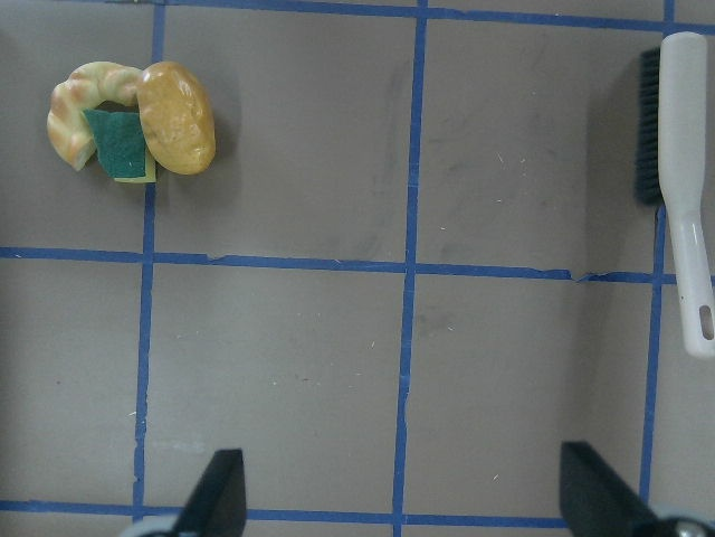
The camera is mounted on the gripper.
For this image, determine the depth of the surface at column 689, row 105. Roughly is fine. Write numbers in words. four hundred thirty-four millimetres
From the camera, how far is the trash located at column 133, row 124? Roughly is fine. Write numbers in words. four hundred fifty-one millimetres
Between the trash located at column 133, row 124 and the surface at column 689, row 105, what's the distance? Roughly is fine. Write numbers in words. four hundred seventy-five millimetres
